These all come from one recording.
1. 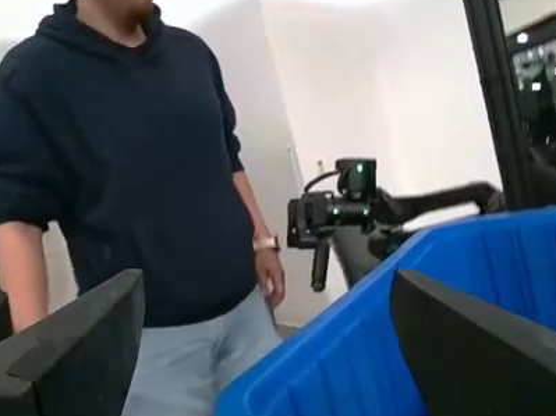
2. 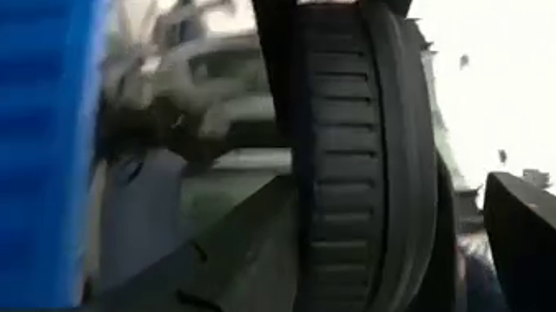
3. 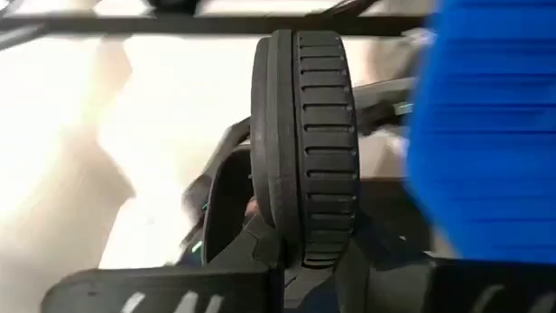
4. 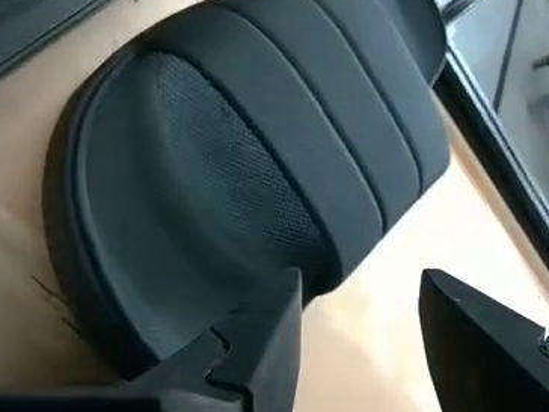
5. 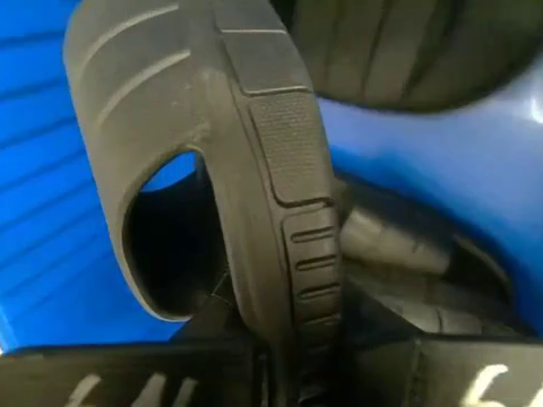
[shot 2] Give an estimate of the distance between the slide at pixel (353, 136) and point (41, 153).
20.1cm

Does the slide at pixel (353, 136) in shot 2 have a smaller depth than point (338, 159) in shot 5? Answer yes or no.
yes

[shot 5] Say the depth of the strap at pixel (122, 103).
7.6cm

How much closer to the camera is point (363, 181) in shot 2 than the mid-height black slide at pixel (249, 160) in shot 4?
3.2cm

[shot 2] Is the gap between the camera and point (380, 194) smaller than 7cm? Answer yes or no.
no

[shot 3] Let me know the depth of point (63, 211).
234.7cm

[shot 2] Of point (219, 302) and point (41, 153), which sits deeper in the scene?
point (41, 153)

